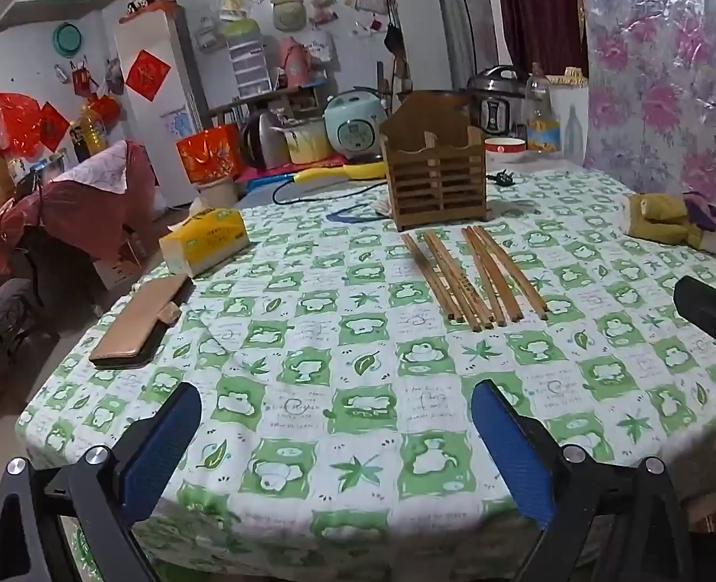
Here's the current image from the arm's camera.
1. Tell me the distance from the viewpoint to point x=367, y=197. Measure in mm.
644
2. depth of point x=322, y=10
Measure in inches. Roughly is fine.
71
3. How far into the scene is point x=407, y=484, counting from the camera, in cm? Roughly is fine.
16
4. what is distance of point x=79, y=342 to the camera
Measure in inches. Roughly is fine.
13
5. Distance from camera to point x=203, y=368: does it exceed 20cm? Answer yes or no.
yes
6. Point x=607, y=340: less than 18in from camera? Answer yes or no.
yes
